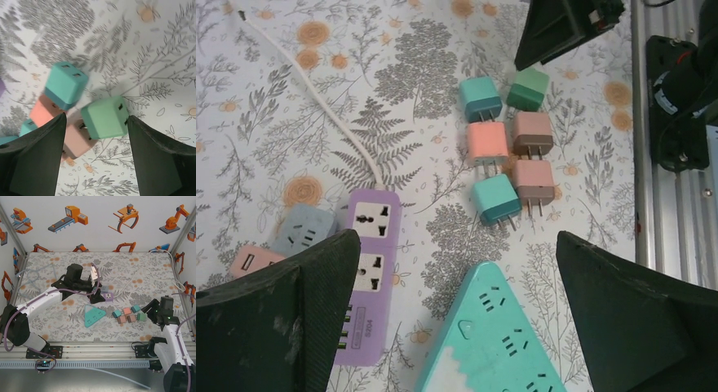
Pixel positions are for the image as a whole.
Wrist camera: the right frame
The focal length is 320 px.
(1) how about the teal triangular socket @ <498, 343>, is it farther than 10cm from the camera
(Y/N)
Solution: Y
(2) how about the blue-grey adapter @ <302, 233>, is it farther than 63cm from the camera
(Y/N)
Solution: N
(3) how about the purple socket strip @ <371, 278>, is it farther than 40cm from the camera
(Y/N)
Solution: N
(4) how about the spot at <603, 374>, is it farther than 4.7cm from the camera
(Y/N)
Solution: Y
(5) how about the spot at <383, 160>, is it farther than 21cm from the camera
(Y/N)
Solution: Y
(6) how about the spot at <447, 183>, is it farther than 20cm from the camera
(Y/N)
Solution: Y
